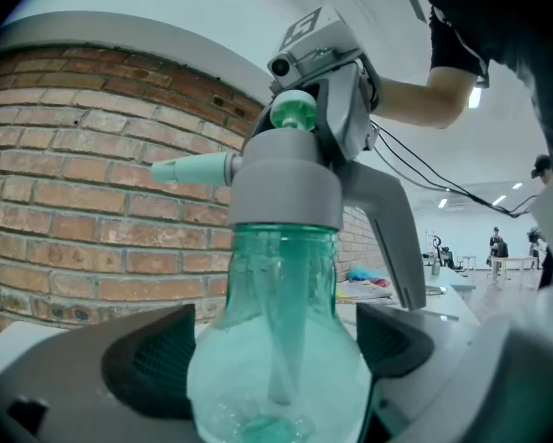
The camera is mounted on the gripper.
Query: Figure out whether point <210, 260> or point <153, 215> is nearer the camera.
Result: point <153, 215>
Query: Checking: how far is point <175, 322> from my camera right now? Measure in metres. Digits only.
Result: 0.058
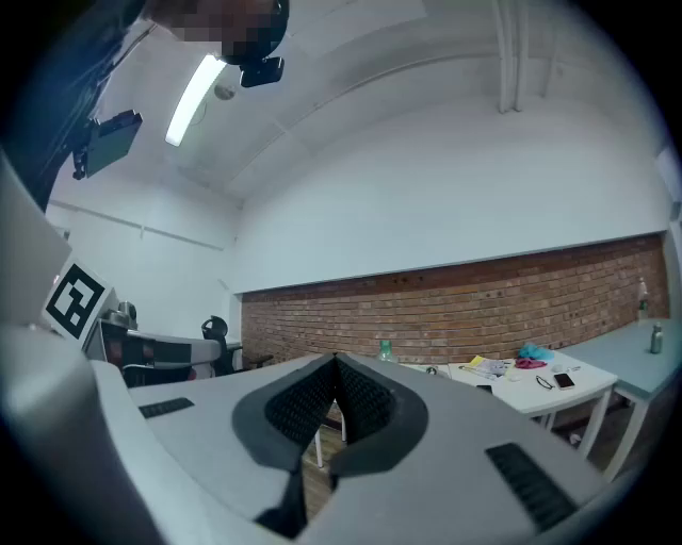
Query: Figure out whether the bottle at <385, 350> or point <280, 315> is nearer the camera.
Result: bottle at <385, 350>
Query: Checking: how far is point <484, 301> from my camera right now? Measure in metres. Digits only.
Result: 0.824
